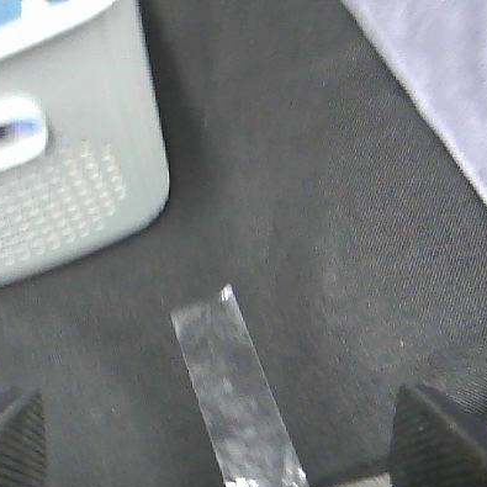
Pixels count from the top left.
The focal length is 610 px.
fingers to the grey perforated basket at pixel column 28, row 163 how far
(a) 240 mm
(b) 351 mm
=> (a) 240 mm
